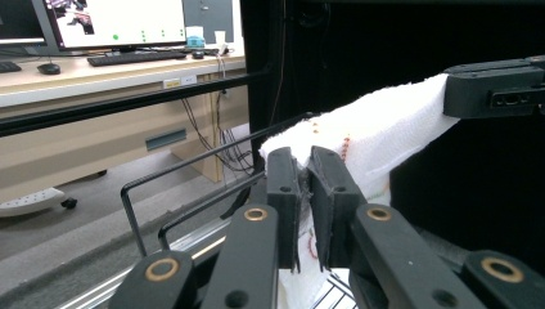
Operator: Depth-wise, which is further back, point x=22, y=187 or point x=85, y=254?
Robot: point x=85, y=254
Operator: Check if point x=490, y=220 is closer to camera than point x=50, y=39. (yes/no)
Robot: yes
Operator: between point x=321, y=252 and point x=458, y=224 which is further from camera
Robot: point x=458, y=224
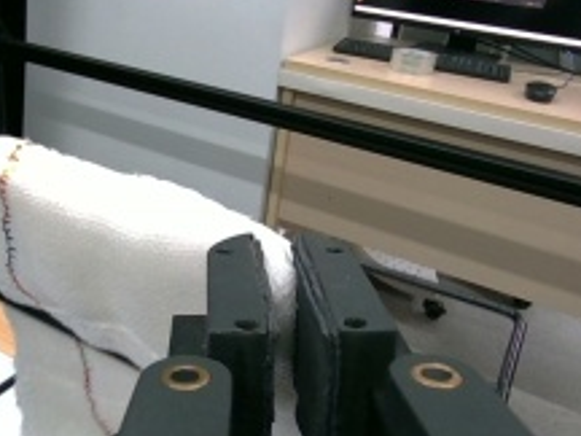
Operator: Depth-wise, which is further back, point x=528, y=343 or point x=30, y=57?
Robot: point x=528, y=343
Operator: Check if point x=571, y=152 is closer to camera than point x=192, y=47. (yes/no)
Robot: yes
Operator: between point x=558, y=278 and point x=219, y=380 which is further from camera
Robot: point x=558, y=278
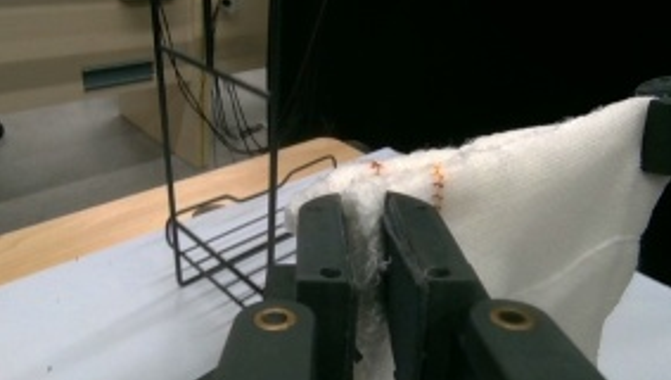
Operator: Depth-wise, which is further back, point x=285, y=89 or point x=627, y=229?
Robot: point x=285, y=89
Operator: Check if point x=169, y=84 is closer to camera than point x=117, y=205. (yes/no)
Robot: no
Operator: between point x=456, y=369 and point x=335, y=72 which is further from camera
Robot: point x=335, y=72
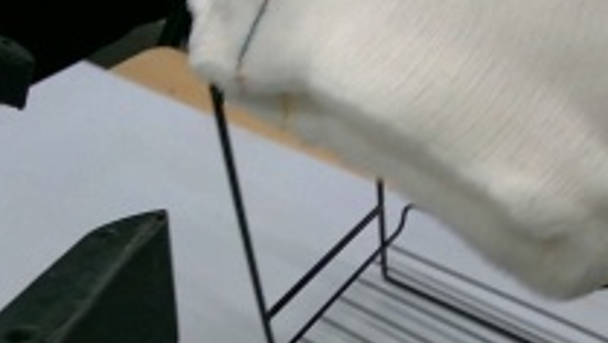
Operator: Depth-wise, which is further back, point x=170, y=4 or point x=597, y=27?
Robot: point x=170, y=4
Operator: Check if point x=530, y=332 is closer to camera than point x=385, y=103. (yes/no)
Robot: no
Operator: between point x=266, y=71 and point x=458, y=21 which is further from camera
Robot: point x=266, y=71
